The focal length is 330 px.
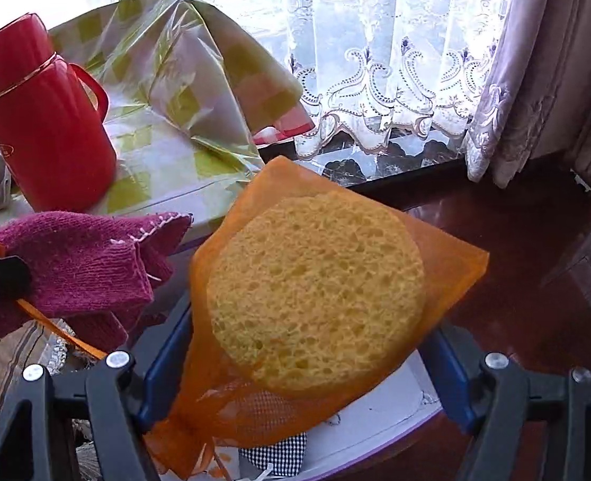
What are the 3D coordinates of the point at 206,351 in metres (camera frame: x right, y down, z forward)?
(-0.030, 0.038, 0.103)

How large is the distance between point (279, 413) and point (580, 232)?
1519mm

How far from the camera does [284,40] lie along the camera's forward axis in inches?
28.73

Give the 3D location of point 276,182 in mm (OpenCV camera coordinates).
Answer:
(-8, -26, 142)

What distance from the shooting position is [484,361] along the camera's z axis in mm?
73

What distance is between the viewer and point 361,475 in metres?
0.627

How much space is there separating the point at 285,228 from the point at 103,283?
0.097m

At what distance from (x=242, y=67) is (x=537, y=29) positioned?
30.65 inches

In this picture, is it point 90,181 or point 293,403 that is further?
point 90,181

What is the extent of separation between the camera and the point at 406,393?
32.2 cm

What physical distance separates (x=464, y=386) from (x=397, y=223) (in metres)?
0.061

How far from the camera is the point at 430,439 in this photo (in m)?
0.660

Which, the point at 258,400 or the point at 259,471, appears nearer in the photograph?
the point at 258,400

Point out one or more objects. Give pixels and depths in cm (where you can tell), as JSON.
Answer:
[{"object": "box", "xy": [368, 438]}, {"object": "orange mesh bag", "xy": [315, 295]}, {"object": "glove", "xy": [87, 263], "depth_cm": 14.1}]

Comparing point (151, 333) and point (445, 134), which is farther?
point (445, 134)

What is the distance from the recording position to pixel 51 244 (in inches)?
5.30

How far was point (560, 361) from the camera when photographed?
0.724m

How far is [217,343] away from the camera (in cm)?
10.2
